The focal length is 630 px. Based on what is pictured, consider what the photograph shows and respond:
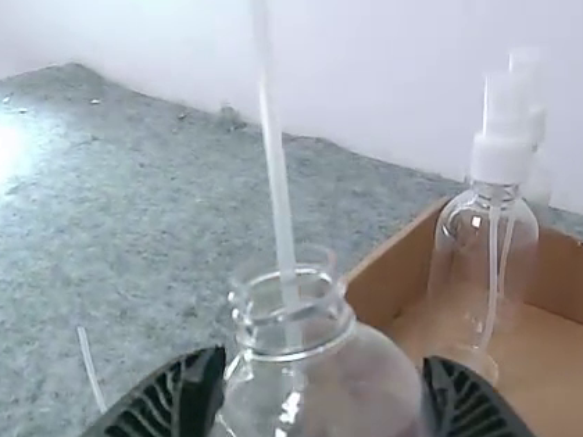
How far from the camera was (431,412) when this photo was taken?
11.2 cm

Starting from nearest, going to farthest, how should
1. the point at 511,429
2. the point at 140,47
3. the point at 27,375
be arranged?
1. the point at 511,429
2. the point at 27,375
3. the point at 140,47

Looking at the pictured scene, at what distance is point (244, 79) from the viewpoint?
0.561 meters

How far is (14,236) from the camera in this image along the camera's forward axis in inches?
15.91

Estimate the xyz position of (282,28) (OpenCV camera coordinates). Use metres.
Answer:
(-0.007, -0.154, 0.512)

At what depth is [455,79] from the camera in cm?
44.7

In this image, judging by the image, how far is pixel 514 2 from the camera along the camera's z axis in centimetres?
40.0

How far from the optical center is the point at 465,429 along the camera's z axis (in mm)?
100

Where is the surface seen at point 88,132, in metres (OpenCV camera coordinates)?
(-0.171, -0.072, 0.533)

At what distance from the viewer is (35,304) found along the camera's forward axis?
34.9cm

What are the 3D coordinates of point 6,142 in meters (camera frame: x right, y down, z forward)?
(-0.234, -0.062, 0.522)

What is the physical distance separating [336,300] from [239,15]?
0.466 metres

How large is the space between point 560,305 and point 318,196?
0.178 metres

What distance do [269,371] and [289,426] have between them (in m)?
0.010

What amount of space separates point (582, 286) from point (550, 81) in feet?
0.509

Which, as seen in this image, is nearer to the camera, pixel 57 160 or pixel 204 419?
pixel 204 419

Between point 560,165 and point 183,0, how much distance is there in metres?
0.348

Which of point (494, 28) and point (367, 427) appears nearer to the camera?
point (367, 427)

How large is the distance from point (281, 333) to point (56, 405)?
0.700 ft

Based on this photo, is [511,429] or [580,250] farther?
[580,250]

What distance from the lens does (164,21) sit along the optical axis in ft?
1.943

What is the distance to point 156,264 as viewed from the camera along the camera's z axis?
372mm

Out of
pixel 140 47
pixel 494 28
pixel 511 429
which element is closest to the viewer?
pixel 511 429
